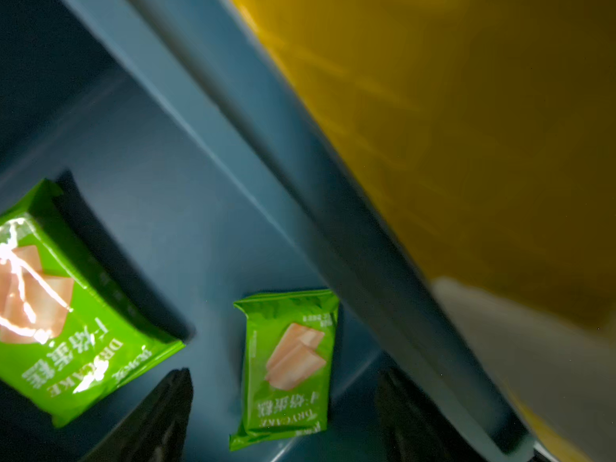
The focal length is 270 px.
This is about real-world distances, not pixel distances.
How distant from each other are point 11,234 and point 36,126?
5.3 centimetres

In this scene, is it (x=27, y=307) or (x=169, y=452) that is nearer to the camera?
(x=169, y=452)

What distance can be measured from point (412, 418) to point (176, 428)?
7.1 centimetres

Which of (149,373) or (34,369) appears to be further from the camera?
(149,373)

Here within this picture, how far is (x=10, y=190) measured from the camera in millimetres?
126

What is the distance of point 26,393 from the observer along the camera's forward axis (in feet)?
0.426

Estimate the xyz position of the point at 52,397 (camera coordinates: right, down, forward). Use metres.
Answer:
(-0.141, 0.086, 0.134)

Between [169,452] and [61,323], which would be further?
[61,323]

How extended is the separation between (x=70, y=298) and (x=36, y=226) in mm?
37

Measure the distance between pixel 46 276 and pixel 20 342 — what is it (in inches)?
1.36

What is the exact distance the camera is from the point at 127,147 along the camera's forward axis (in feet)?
0.471

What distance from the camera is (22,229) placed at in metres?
0.116

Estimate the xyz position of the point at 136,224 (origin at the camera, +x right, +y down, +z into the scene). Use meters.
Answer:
(-0.103, -0.004, 0.150)

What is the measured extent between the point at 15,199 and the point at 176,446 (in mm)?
145

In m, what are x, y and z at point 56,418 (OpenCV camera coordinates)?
(-0.148, 0.103, 0.144)

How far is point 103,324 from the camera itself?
0.444 feet

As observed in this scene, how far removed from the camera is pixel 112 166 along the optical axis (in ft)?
0.466

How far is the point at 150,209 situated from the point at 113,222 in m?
0.021

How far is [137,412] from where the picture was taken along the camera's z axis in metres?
0.067

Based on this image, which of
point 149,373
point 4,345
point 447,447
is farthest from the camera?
point 149,373

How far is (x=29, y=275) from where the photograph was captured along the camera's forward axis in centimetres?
11.9

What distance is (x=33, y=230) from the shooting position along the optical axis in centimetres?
11.7

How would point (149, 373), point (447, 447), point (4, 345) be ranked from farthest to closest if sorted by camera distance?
point (149, 373) → point (4, 345) → point (447, 447)
